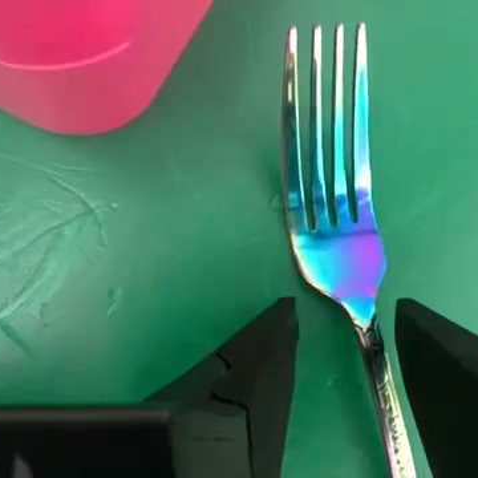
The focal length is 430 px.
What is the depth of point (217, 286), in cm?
9.1
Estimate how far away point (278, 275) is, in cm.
9.4
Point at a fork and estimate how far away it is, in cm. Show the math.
Location: (335, 239)
Edges: (295, 258), (383, 248)
Size in the image = √((383 - 295)² + (258 - 248)²) = 89 px
Real size ≈ 2.1 cm
Depth = focal length × real size / size in the image = 430 × 2.1 / 89 = 10.1 cm
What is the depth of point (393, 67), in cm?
11.3
